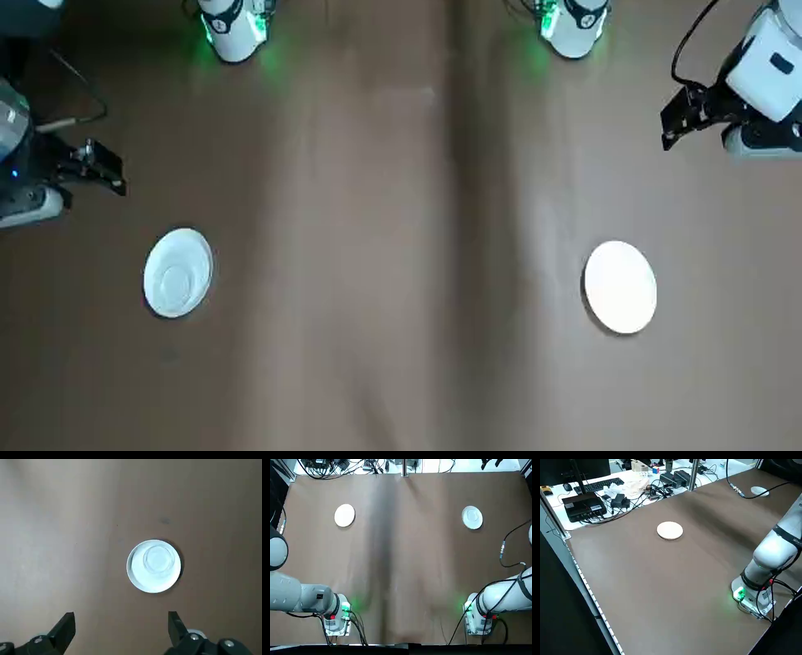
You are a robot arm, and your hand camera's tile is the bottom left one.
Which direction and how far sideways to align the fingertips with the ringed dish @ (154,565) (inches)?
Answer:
Right 3.4 inches
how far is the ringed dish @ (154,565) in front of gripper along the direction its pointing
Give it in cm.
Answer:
40.0 centimetres
